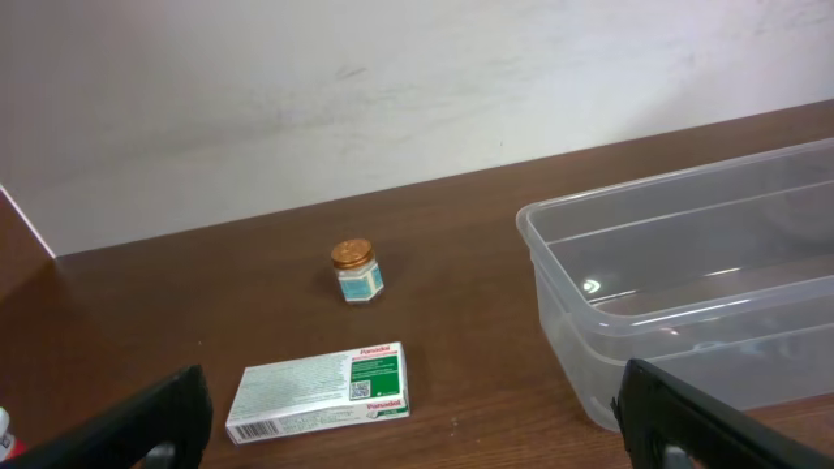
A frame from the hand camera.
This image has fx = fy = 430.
To tow the container @ (x=682, y=255) closer to the centre of the photo, which side of it should the rope be tied to, left or right?
A. left B. right

A.

In a selfie-style mirrored version of this photo, is the container @ (x=682, y=255) on the left side?
A. yes B. no

A.

